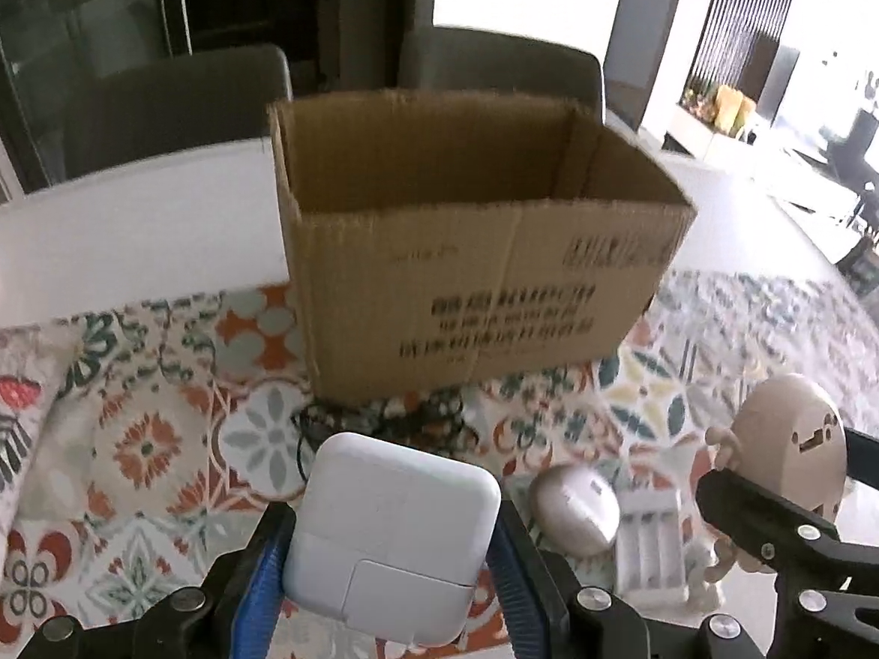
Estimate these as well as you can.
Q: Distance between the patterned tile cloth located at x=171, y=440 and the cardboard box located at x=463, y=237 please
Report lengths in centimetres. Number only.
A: 22.6
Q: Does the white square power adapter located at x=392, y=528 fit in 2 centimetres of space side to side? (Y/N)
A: N
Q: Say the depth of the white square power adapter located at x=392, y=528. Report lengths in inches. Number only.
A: 3.8
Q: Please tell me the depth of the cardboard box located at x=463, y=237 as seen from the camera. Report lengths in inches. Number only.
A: 7.7
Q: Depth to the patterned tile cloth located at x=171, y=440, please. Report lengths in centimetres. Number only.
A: 28.7
